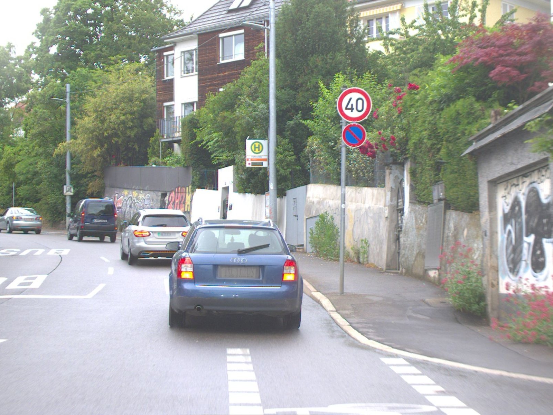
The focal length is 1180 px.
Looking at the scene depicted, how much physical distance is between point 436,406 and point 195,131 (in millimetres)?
45027

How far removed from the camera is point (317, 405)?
29.6ft

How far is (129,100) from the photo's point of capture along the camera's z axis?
222ft

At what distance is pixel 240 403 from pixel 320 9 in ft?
104

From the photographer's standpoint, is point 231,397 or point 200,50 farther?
point 200,50

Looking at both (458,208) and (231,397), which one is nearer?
(231,397)

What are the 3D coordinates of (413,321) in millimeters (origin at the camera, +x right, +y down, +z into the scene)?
(1999, 1653, 17290)

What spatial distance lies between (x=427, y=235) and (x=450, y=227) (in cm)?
238

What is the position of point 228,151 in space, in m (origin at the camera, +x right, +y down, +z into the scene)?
(-1.96, -2.29, 48.80)

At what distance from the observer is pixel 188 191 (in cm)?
5550

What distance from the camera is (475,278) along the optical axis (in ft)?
59.3

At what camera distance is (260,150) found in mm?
39820

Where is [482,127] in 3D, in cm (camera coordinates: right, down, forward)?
(349, -134, 2013)

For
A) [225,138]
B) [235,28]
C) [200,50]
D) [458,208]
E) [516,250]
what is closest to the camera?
[516,250]

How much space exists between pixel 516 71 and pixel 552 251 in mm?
5803

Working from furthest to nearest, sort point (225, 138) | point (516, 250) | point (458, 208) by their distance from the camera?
1. point (225, 138)
2. point (458, 208)
3. point (516, 250)

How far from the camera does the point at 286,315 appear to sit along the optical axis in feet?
47.1

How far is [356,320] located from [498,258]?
2.81 metres

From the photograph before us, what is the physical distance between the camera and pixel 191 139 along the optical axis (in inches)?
2581

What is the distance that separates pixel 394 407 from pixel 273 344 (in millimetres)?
4650

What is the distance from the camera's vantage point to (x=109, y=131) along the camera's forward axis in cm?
6729

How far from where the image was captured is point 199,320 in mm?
15135

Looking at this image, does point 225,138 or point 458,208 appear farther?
point 225,138
